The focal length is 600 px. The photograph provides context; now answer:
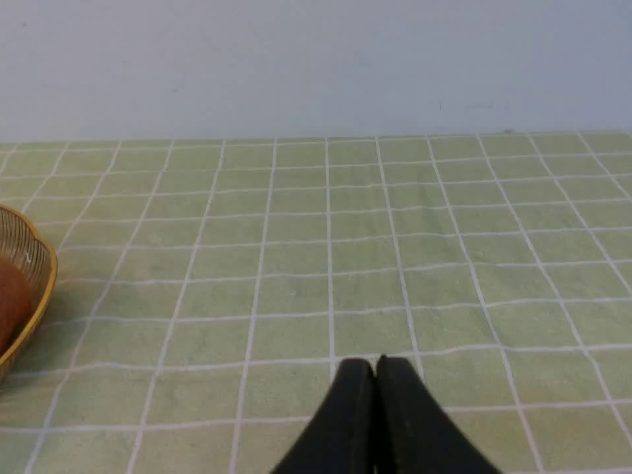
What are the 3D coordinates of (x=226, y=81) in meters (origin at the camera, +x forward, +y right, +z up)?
(0.527, -0.077, 0.134)

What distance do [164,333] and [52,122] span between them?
303 mm

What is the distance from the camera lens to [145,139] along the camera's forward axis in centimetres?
56.9

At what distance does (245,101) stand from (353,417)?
47.8 cm

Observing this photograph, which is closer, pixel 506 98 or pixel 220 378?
pixel 220 378

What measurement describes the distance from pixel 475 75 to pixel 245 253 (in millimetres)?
262

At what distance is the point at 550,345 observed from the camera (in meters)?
0.318

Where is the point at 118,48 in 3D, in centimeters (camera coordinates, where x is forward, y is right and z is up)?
(51.3, -16.3, 15.7)

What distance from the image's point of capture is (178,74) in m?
0.525

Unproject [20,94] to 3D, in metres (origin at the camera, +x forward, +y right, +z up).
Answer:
(0.543, -0.257, 0.124)

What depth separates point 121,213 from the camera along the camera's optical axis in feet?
1.534

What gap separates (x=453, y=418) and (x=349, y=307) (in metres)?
0.097

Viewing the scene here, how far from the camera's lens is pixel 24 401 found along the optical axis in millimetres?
313

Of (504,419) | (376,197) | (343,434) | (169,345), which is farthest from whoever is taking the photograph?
(376,197)

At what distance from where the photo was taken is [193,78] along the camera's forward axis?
527mm

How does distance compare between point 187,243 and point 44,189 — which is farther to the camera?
point 44,189

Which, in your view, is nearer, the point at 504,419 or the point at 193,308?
the point at 504,419

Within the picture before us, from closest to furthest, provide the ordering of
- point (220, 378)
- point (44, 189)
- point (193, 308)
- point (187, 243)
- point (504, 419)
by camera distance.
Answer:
point (504, 419) → point (220, 378) → point (193, 308) → point (187, 243) → point (44, 189)

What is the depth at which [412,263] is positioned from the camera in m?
0.388

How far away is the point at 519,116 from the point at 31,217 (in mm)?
418

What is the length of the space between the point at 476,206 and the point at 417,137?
131mm

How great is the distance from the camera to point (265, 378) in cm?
31.1

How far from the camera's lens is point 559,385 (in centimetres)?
29.4
